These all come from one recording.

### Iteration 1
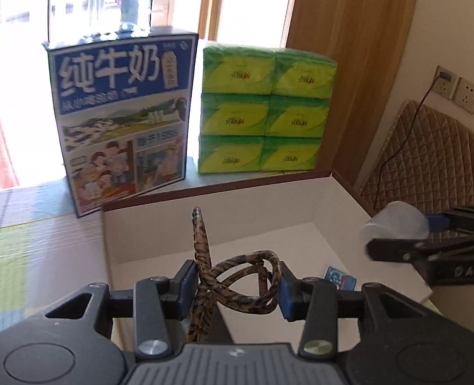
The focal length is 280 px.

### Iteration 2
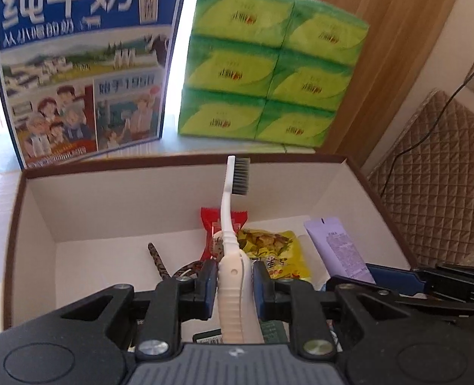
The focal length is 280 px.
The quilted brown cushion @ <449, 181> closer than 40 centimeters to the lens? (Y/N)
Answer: N
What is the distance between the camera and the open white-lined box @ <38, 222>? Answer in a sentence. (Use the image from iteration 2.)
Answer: It's about 21.5 centimeters away.
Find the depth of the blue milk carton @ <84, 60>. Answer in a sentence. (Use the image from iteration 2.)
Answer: I'd estimate 25.7 centimeters.
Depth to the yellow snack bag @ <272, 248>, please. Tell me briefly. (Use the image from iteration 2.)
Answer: Approximately 30.5 centimeters.
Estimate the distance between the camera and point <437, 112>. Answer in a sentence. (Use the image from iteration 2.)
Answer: Point <437, 112> sits about 59.7 centimeters away.
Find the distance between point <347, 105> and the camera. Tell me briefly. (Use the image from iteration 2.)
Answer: Approximately 65.6 centimeters.
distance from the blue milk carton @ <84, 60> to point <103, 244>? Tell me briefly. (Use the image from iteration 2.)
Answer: Best guess: 20.9 centimeters.
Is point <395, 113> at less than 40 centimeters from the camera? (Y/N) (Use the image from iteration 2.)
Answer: N
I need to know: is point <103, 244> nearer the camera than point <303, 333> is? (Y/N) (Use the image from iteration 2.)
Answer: N
